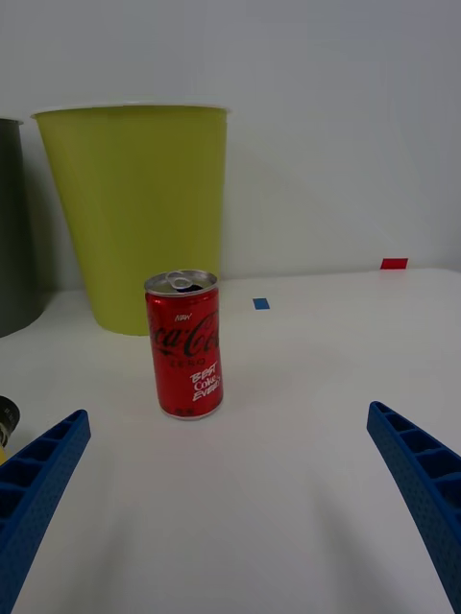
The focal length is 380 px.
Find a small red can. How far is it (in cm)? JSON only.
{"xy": [182, 318], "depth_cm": 24.9}
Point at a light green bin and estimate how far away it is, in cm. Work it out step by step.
Location: (129, 195)
Endpoints: (130, 105), (130, 334)
Size in pixels = 334 − 105 = 229 px
True size ≈ 23.0 cm
Depth = focal length × true size / size in pixels = 380 × 23.0 / 229 = 38.2 cm
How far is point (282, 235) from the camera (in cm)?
57.9
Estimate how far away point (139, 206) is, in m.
0.358
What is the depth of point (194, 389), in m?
0.274
